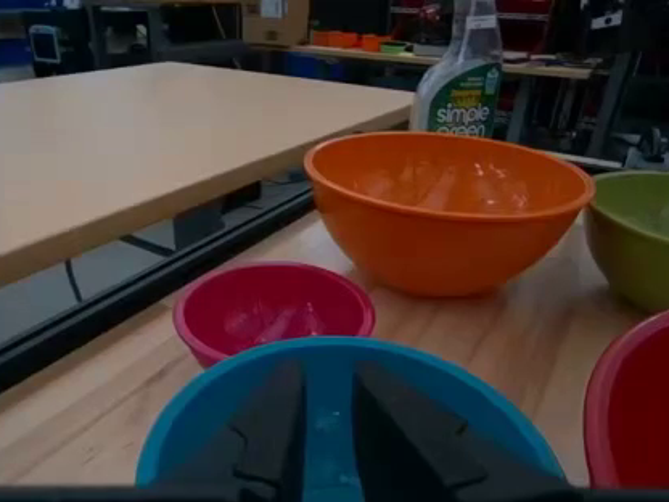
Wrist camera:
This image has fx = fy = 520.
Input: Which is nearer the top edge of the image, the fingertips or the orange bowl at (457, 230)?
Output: the orange bowl at (457, 230)
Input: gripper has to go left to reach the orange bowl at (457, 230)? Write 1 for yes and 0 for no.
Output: 0
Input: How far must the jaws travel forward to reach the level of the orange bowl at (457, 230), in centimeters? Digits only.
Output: 23.6
